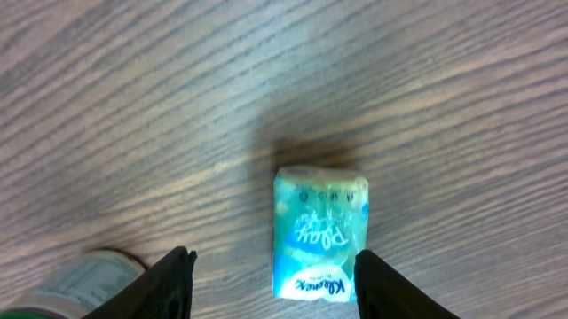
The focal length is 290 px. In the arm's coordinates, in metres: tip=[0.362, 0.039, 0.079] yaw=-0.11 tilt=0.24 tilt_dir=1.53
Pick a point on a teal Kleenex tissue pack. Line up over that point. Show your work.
Teal Kleenex tissue pack: pixel (320, 236)
Going straight down, the gripper lands at: (283, 207)
Offset right in the picture ~ 0.020 m
Offset up in the picture ~ -0.013 m
Picture right, in the arm's axes = (cos(yaw), sin(yaw)) = (cos(-0.11), sin(-0.11)) = (0.994, -0.110)
Picture up, in the arm's axes = (-sin(yaw), cos(yaw)) = (0.110, 0.994)
Move = offset right * picture right + offset up * picture up = 0.020 * (0.994, -0.110) + (-0.013) * (0.110, 0.994) = (0.018, -0.015) m
New position = tip + move = (0.362, 0.039) + (0.018, -0.015) = (0.380, 0.024) m
Length of the move = sqrt(0.018**2 + (-0.015)**2) = 0.023 m
Lined up to begin with (within 0.02 m)? 0.023 >= 0.02, so no
